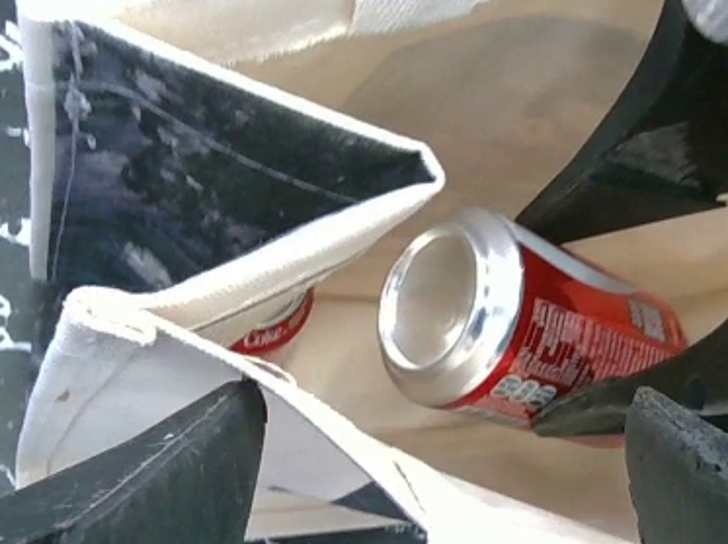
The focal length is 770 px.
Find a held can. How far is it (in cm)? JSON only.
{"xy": [522, 320], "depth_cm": 22.2}
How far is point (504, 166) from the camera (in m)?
0.302
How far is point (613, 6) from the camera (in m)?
0.222
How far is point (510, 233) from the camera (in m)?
0.232
